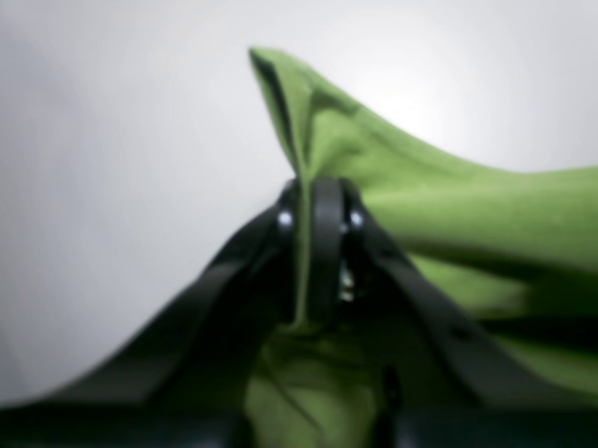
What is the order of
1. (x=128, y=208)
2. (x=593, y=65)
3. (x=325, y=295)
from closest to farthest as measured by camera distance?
(x=325, y=295) < (x=593, y=65) < (x=128, y=208)

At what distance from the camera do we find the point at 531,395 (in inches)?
1.95

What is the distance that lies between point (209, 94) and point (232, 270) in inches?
5.73

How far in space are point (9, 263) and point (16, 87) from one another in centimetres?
11.9

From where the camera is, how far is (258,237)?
0.306 ft

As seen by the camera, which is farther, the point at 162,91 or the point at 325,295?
the point at 162,91

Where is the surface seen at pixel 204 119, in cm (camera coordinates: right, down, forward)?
(-5.3, -5.8, 19.2)

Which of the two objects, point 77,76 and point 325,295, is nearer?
point 325,295

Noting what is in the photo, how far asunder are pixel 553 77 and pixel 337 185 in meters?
0.122

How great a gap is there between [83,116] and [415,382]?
237 mm

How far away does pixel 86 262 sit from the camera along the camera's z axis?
19.9 centimetres

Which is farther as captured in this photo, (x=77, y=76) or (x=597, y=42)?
(x=77, y=76)

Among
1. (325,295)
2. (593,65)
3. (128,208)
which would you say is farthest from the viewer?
(128,208)

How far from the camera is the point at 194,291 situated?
0.240 ft

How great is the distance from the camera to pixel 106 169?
20.4cm

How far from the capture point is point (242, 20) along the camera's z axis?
195mm

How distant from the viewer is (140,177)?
0.647ft

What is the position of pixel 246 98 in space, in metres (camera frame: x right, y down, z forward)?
(-0.028, -0.068, 0.186)

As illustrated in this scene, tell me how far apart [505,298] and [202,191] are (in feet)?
0.502

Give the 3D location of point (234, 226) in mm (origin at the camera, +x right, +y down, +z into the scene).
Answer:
(-33, 2, 178)

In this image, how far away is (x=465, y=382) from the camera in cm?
5.2

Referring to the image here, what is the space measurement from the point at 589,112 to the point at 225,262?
166mm

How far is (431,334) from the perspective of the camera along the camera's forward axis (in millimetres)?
61
